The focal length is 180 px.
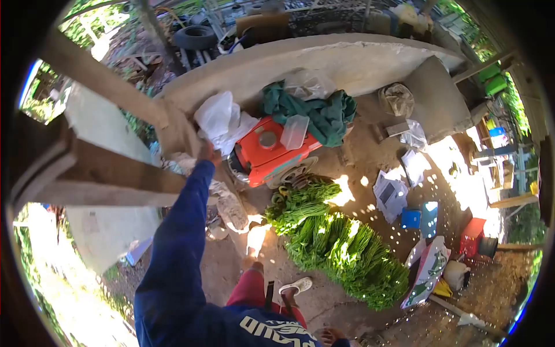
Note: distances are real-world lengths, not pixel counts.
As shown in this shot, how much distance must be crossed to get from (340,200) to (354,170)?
0.289m

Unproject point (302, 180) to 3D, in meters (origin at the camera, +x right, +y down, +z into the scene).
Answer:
(0.131, -0.008, 1.092)

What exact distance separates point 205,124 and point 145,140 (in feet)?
4.500

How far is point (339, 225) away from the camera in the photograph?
117.4 cm

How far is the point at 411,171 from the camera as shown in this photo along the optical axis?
1350 mm

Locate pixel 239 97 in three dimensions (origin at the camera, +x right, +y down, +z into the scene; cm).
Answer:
(-20.2, -40.7, 77.7)

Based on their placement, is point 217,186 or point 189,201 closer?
point 189,201

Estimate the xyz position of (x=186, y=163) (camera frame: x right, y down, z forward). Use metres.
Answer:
(-0.438, -0.083, 0.735)

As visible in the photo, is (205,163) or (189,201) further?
(205,163)

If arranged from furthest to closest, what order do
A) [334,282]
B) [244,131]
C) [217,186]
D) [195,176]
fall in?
[334,282]
[217,186]
[244,131]
[195,176]

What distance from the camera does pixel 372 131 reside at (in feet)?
4.850

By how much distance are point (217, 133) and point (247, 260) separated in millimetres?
692

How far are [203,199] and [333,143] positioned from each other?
2.314ft

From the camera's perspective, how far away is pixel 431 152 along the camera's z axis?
1.458 metres

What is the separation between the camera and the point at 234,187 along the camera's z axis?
4.145ft

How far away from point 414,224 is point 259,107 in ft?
5.813

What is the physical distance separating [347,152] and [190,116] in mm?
1099

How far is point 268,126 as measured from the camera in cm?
84.1

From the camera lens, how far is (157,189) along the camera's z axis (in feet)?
2.068

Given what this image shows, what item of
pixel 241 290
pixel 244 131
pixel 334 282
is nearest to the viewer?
pixel 241 290

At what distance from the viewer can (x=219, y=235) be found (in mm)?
1340

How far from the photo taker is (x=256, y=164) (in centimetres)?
84.3

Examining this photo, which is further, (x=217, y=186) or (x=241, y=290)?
(x=217, y=186)
